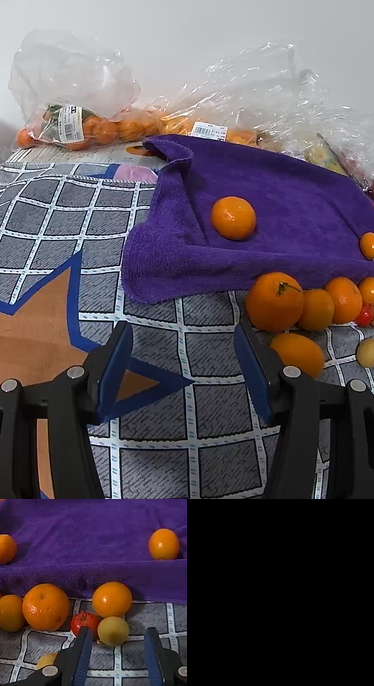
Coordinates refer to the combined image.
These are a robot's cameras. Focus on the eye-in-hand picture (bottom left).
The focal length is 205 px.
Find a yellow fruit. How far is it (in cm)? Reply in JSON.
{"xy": [113, 631], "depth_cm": 14.9}
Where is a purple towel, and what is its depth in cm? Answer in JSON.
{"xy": [100, 528], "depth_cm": 26.9}
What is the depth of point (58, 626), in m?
0.165
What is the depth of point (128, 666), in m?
0.143
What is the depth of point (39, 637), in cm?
16.6
